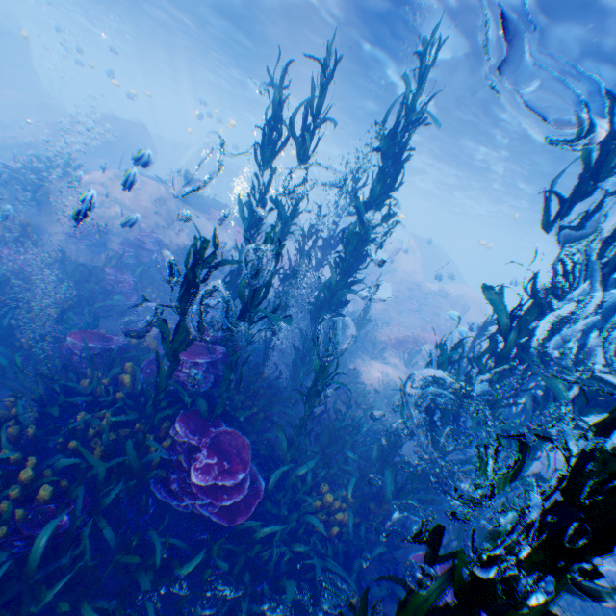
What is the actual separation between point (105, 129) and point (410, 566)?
98.6ft

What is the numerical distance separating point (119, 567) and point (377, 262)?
27.0m

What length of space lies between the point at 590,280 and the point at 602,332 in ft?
2.56

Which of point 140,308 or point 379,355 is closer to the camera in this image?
point 140,308

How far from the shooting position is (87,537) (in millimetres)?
3621

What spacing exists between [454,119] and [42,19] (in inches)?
2019

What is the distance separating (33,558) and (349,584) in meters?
4.22

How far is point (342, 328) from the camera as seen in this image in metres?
5.66

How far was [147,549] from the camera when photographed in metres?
4.27

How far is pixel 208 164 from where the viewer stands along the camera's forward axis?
37.8 metres

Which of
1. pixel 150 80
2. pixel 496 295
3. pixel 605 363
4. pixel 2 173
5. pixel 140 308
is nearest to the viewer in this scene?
pixel 605 363

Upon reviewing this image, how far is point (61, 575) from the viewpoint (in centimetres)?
371

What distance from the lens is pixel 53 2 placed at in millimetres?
28188

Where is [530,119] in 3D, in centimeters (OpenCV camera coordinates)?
(1041, -879, 1438)

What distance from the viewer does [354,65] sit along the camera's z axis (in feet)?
53.6

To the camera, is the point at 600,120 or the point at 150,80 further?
the point at 150,80

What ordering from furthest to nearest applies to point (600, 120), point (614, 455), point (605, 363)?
point (600, 120), point (605, 363), point (614, 455)

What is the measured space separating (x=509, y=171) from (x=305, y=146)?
22.7 m

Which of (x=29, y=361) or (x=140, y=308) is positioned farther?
(x=140, y=308)

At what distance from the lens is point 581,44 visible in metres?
9.22

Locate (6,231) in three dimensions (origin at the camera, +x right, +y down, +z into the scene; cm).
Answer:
(-977, -248, 998)

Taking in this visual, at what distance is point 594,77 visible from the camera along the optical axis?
1027 centimetres

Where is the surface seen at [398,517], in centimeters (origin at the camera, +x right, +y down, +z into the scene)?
(187, 430, 632)
